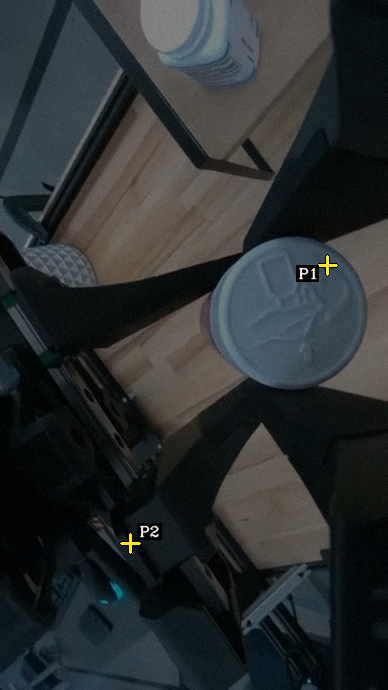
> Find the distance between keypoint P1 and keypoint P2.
9.7 centimeters
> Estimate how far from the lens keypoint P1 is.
8.8 centimeters
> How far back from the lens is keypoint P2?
10.5 centimeters
